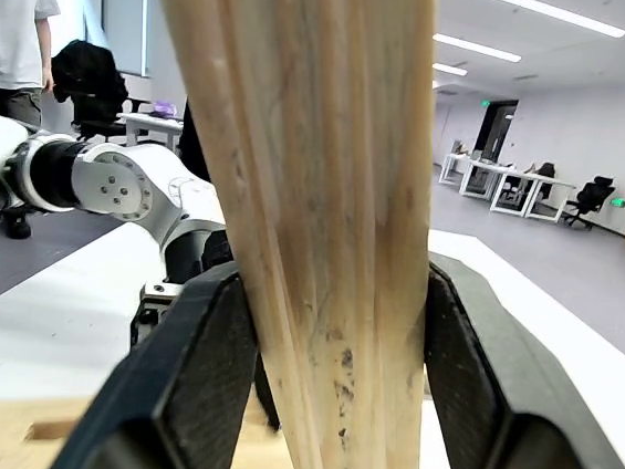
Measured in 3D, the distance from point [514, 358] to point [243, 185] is 5.9 centimeters.
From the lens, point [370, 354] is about 8.1 centimeters away.
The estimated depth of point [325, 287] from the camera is 7.6 centimeters.
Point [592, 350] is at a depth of 41.4 centimeters.
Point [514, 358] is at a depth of 5.4 centimeters.
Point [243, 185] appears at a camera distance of 7.0 centimeters.
